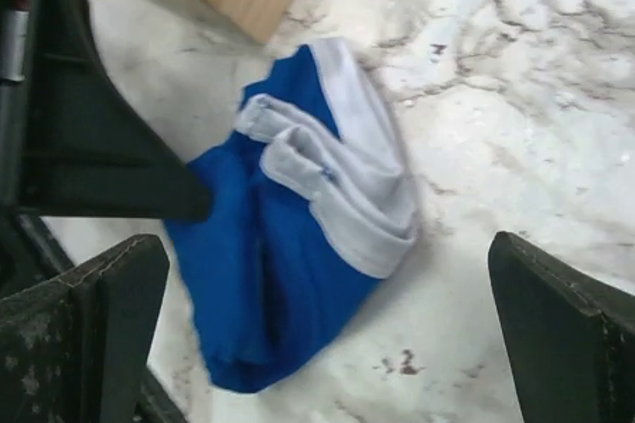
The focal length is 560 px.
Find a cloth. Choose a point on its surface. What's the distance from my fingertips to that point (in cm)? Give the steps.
Where the fingertips would meet: at (326, 249), depth ≈ 14.9 cm
Cloth: at (313, 221), depth ≈ 23.1 cm
Ahead = object depth − fingertip depth = 23.1 − 14.9 = 8.2 cm
Right of the fingertips ≈ -0.9 cm
Down from the fingertips ≈ -0.1 cm
Total distance = √(ahead² + right² + down²) = √(8.2² + (-0.9)² + (-0.1)²) = 8.2 cm
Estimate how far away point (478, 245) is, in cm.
22.0
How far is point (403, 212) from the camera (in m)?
0.228
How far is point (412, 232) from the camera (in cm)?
22.4
